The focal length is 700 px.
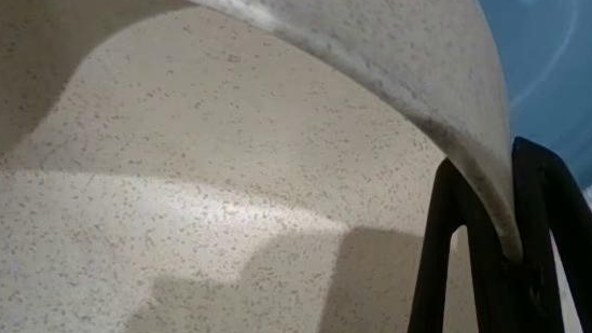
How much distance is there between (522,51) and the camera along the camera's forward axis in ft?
0.723

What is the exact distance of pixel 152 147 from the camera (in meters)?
0.187

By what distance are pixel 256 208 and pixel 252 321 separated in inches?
1.17

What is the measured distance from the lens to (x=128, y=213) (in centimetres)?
18.9

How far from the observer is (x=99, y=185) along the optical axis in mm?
188

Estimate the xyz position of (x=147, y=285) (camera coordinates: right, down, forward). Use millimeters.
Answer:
(-37, 31, 188)

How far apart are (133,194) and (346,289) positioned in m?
0.060

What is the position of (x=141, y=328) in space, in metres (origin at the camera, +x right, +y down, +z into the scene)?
(-0.038, 0.041, 0.184)

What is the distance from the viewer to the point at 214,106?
7.13 inches

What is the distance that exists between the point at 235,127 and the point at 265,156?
11 mm

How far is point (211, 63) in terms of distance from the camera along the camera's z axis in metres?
0.175

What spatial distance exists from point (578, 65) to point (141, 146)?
0.129 metres

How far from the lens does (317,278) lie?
7.20 inches

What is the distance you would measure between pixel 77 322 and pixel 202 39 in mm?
75

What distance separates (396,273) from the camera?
0.562 ft

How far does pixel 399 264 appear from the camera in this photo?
0.172 metres

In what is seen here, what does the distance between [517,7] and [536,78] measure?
0.084 feet

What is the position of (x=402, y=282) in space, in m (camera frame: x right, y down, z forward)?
(0.026, 0.029, 0.169)
